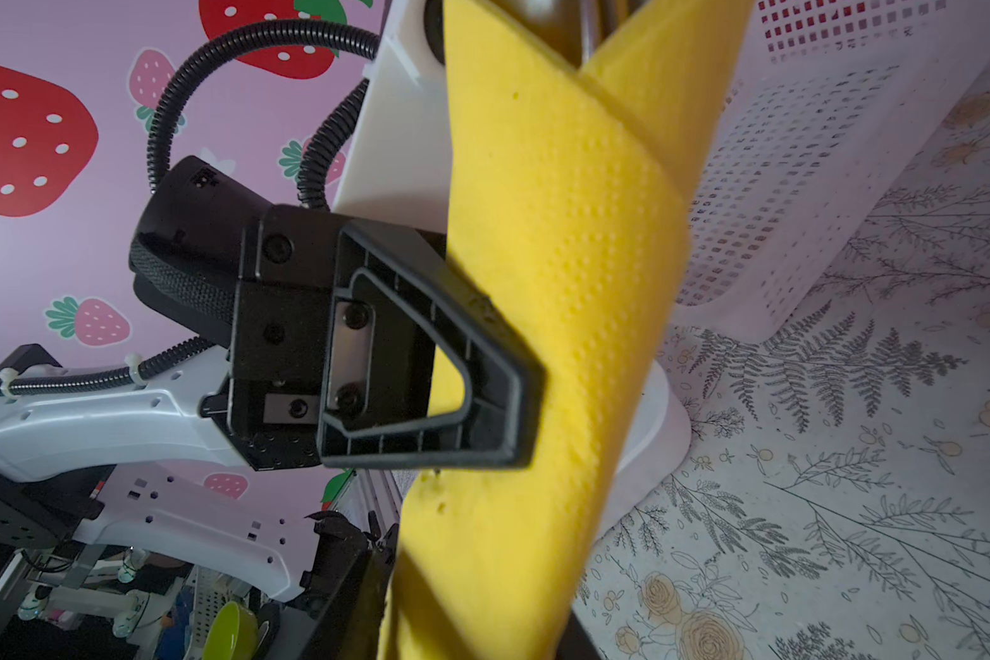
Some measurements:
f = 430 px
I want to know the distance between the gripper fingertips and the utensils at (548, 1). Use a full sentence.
The gap between the jaw tips and the utensils at (548, 1) is about 10.3 centimeters.

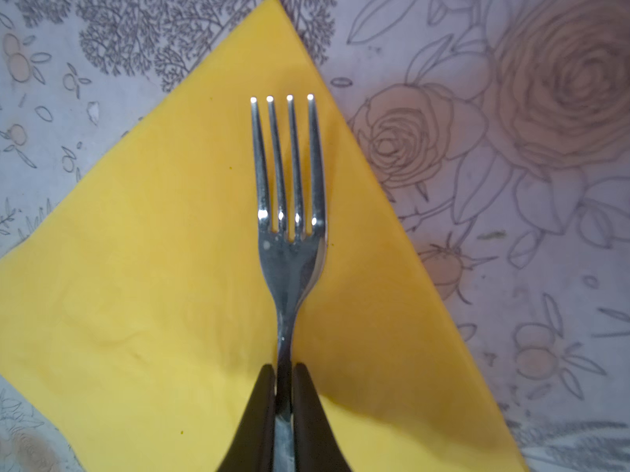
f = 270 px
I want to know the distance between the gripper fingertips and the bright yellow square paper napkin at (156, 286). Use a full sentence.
The gap between the jaw tips and the bright yellow square paper napkin is about 5.9 centimeters.

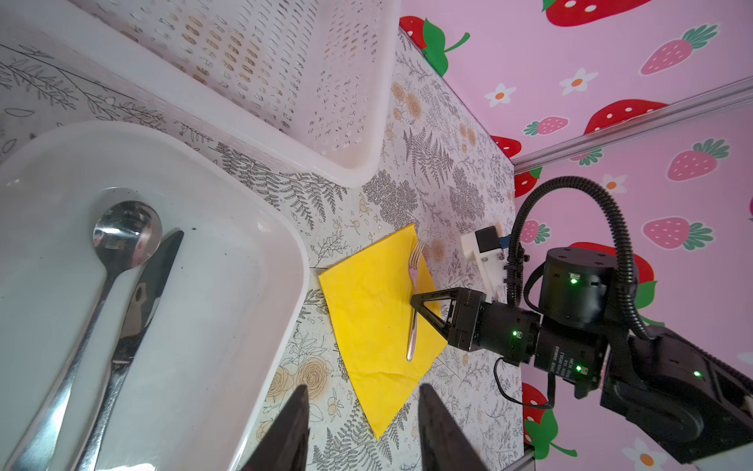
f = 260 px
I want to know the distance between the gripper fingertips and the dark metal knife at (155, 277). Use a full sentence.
The gap between the jaw tips and the dark metal knife at (155, 277) is about 19.0 centimeters.

